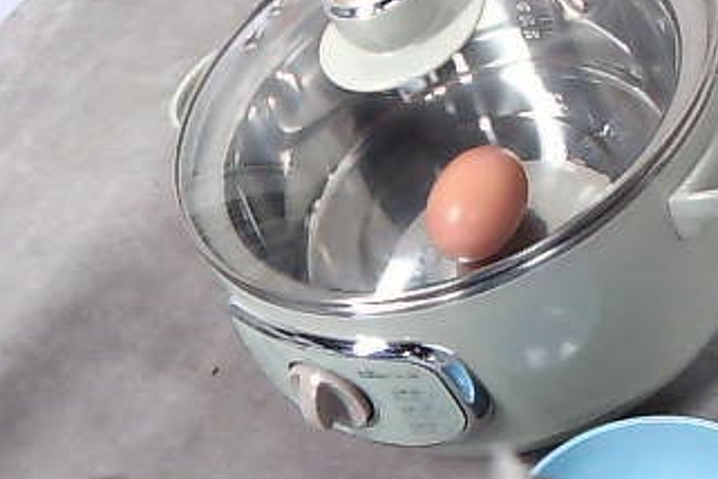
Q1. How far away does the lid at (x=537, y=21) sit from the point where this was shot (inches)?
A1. Roughly 18.0 inches from the viewpoint.

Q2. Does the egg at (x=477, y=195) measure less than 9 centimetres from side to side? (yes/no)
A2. Yes

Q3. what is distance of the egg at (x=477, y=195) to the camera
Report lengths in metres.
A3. 0.437 metres from the camera.

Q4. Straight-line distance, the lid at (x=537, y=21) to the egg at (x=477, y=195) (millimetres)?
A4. Estimated: 89 millimetres.

